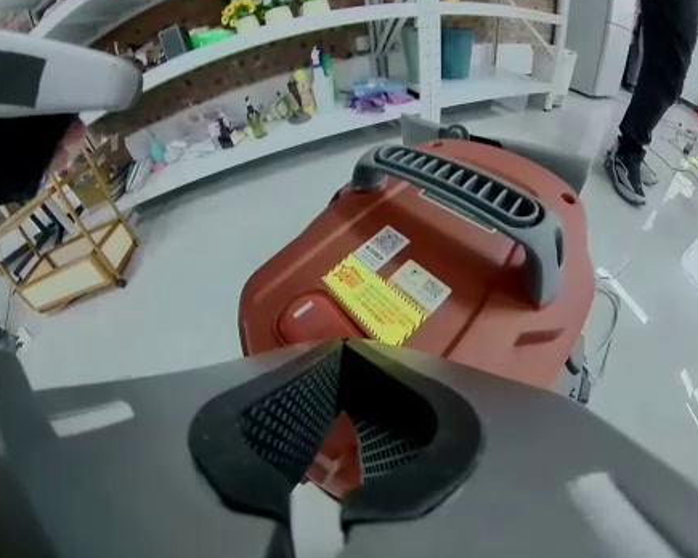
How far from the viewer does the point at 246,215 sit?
0.907 metres

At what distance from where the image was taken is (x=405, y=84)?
1106mm

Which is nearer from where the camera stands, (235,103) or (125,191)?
(125,191)

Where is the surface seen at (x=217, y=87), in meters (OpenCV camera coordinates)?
(-0.795, -1.096, 1.040)

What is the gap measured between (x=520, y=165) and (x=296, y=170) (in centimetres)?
103.0

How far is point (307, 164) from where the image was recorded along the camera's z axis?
1040mm

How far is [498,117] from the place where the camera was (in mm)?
1067

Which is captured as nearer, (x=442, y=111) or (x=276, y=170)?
(x=276, y=170)

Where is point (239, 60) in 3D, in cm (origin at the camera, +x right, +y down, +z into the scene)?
(-64.3, -122.4, 96.3)

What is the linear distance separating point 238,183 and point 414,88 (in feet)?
3.519

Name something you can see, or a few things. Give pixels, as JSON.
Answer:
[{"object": "red oval switch", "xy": [305, 318]}]

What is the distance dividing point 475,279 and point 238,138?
1.139 meters

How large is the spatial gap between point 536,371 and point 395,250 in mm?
112

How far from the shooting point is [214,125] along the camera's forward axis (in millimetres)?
842

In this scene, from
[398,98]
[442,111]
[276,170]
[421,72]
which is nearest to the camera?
[421,72]

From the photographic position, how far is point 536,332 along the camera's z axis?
0.119 m

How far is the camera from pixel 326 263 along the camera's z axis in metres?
0.159

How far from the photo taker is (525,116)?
1059mm
